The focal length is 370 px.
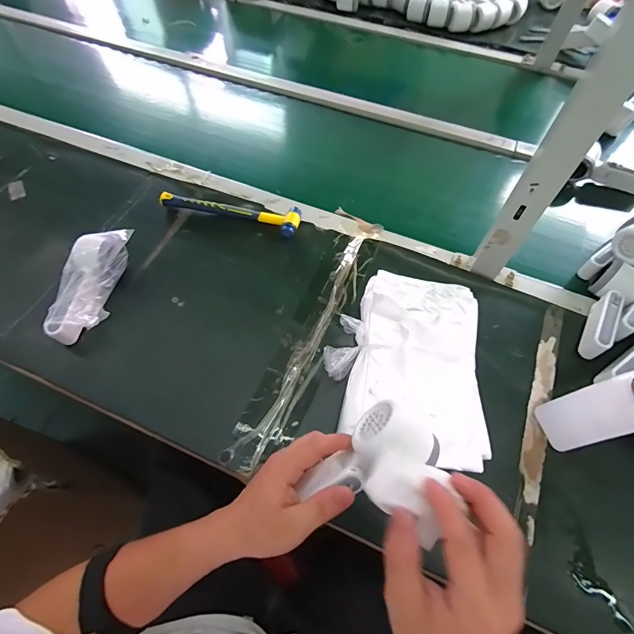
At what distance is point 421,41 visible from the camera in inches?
38.64

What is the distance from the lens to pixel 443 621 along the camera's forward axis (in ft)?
0.754

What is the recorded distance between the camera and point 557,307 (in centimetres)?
55.9

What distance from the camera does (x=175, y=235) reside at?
24.76 inches

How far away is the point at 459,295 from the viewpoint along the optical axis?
1.642ft

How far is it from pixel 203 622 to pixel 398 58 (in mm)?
2333

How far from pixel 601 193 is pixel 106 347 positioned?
930 millimetres

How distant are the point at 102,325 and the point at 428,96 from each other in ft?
6.869

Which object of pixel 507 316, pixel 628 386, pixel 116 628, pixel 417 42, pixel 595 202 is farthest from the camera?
pixel 417 42

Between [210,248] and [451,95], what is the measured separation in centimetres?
191.5

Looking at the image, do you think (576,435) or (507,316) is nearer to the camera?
(576,435)

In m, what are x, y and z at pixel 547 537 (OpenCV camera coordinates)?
(0.265, 0.252, 0.423)

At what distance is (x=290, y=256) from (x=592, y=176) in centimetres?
58.4

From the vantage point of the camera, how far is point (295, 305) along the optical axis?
0.568 metres

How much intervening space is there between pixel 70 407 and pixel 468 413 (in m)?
1.367

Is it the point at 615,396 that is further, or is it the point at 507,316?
the point at 507,316

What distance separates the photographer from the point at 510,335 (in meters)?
0.535

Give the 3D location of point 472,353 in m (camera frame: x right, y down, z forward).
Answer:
(0.199, 0.047, 0.473)

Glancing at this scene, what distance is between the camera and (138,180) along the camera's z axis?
68.9 centimetres

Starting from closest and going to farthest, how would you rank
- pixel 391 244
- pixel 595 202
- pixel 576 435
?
pixel 576 435, pixel 391 244, pixel 595 202

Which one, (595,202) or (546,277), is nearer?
(546,277)

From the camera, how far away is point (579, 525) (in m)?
0.430

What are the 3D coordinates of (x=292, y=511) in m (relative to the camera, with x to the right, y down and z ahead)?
(-0.020, 0.163, 0.309)
